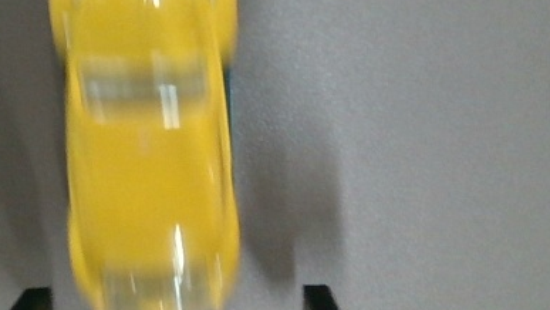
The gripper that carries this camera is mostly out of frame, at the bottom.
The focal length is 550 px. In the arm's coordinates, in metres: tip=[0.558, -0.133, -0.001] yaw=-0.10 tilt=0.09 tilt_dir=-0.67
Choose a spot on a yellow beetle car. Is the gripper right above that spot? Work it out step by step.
Yellow beetle car: at (145, 131)
Going straight down, the gripper lands at: (178, 300)
Gap right in the image ≈ -0.006 m
Gap up in the image ≈ 0.061 m
Image right, in the arm's axes = (cos(yaw), sin(yaw)) = (cos(-0.10), sin(-0.10)) = (0.995, -0.100)
Image up, in the arm's axes = (-sin(yaw), cos(yaw)) = (0.100, 0.995)
Move = gap right × image right + gap up × image up = -0.006 × (0.995, -0.100) + 0.061 × (0.100, 0.995) = (0.000, 0.061) m
Target = tip + move = (0.558, -0.133) + (0.000, 0.061) = (0.558, -0.072) m
Length of the move = √(0.000² + 0.061²) = 0.061 m
Lined up (within 0.02 m)? 0.061 ≥ 0.02, so no
